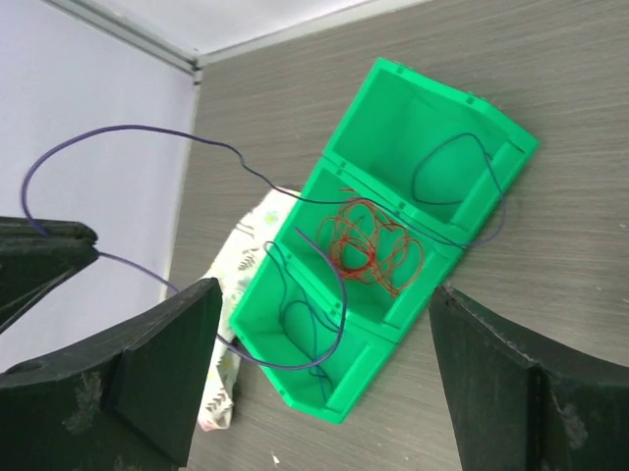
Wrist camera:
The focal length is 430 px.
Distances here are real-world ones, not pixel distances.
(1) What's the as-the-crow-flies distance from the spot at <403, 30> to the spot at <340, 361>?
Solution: about 41.8 centimeters
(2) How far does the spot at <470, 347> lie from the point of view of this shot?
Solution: about 10.6 centimeters
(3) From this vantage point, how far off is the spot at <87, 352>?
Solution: about 8.6 centimeters
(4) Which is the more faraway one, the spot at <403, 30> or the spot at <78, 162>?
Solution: the spot at <78, 162>
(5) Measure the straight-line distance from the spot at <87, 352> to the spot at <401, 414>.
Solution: about 43.4 centimeters
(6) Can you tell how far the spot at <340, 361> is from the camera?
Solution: about 51.3 centimeters
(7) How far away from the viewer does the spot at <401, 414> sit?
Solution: about 45.8 centimeters
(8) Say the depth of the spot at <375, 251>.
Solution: about 50.0 centimeters
